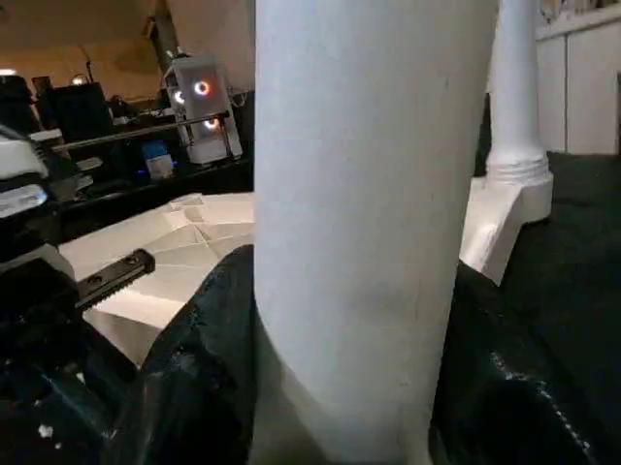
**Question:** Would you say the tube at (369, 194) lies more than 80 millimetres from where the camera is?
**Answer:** No.

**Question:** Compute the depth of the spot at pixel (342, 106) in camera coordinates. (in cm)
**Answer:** Approximately 5.6 centimetres.

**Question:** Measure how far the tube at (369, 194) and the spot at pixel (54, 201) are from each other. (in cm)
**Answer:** Approximately 16.3 centimetres.

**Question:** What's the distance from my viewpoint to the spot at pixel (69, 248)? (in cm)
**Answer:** Approximately 46.0 centimetres.

